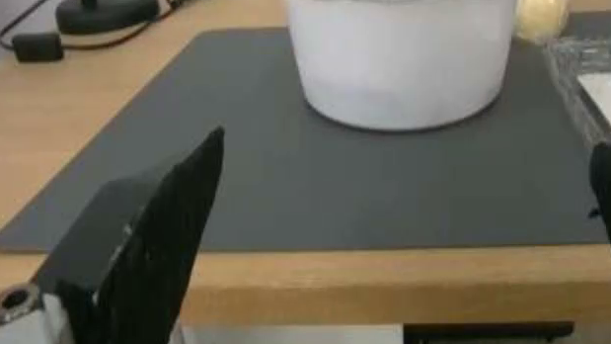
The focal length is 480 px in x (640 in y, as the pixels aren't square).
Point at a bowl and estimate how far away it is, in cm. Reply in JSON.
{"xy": [404, 28], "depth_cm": 33.7}
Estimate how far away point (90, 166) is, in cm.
37.0
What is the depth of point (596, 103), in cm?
39.7
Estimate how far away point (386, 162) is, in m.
0.35
